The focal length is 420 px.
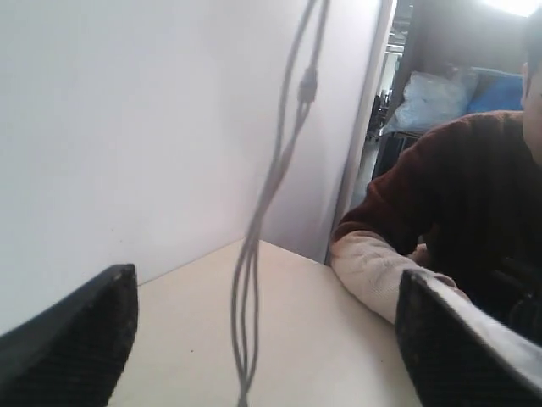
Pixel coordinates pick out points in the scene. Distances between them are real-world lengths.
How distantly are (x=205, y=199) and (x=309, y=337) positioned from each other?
27.4 cm

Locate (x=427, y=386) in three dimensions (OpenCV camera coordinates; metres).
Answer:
(0.038, 0.049, 0.102)

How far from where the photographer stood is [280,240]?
1.020 metres

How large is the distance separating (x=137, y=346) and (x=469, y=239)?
750 millimetres

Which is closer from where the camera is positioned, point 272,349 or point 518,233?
point 272,349

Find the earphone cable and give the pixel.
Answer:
(246, 305)

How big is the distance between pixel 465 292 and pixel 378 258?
22.2cm

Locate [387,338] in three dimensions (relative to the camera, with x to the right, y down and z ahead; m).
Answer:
(0.164, 0.213, 0.582)

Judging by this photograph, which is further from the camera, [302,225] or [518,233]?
[302,225]

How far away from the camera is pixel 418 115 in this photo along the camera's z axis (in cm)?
362.1

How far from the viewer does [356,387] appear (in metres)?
0.478

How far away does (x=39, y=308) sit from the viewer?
0.472m

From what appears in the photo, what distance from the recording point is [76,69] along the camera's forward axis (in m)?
0.427

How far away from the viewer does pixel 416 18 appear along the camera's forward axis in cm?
351.2

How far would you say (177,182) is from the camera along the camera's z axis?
0.615m

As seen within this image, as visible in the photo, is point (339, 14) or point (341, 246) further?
point (339, 14)

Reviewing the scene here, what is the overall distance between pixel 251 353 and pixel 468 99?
141.43 inches

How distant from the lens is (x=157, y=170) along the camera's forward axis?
57.0 centimetres
